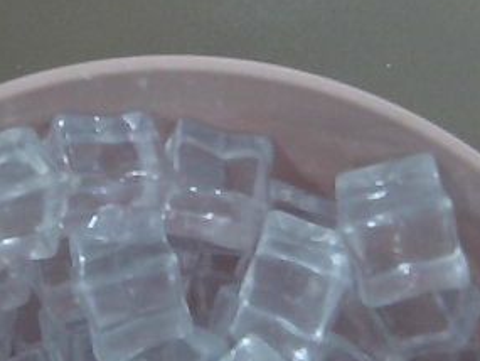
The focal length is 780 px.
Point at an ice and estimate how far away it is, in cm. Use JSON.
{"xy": [398, 221], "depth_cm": 17.5}
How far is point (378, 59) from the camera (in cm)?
28.0
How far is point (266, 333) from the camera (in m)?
0.18
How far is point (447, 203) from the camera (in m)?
0.17
